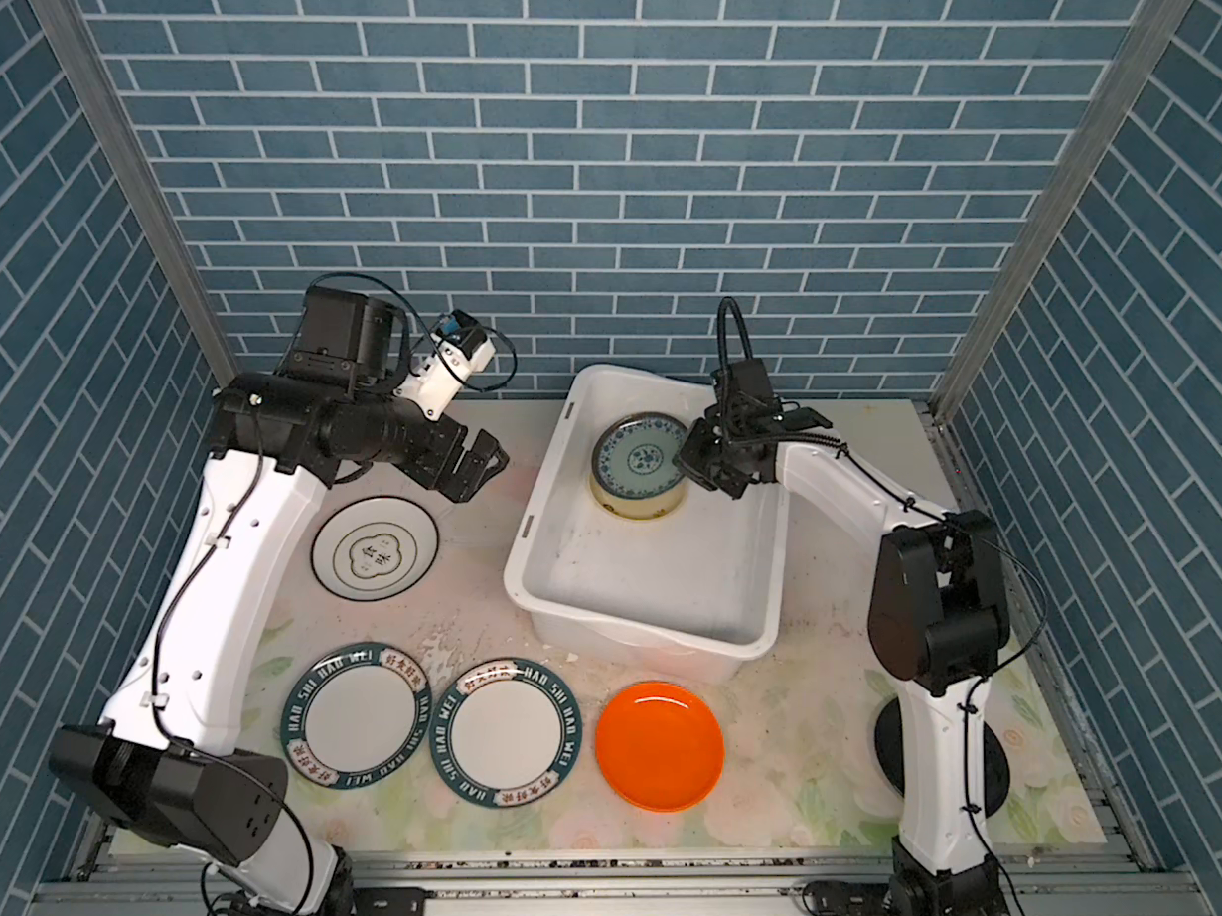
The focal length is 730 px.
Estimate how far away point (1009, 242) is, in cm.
104.5
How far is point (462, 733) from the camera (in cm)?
88.7
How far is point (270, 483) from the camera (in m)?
0.457
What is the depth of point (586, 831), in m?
0.811
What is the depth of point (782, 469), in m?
0.739
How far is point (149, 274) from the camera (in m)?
0.994
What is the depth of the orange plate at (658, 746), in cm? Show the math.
True size ~ 15.4 cm
Opposite edges: (658, 679), (658, 813)
Size in the image = 813 - 679 = 134 px
Distance from the camera = focal length * true size / size in the image = 730 * 15.4 / 134 = 83.9 cm
